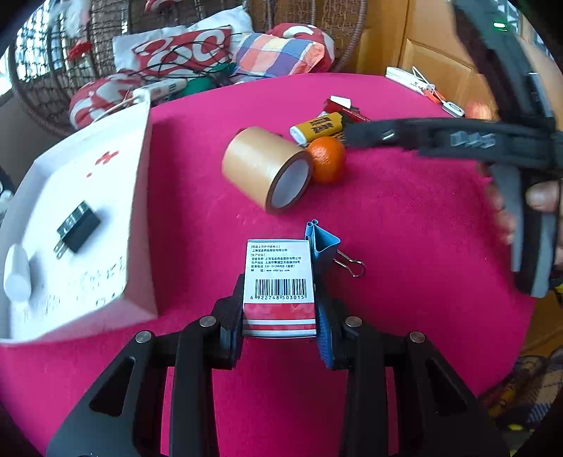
Who is nearer to the camera, the spot at pixel x=423, y=279 or the spot at pixel x=342, y=329?
1. the spot at pixel x=342, y=329
2. the spot at pixel x=423, y=279

1

What's the range from the camera to the spot at pixel x=133, y=332?
1. 69 mm
2. 107 mm

2

Please identify which of the spot at pixel x=395, y=308 and the spot at pixel x=182, y=222 is nearest the camera.
1. the spot at pixel x=182, y=222
2. the spot at pixel x=395, y=308

2

How far away does the spot at pixel x=421, y=301 sit from the point where this was shot?
1. 126 mm
2. 202 mm

1

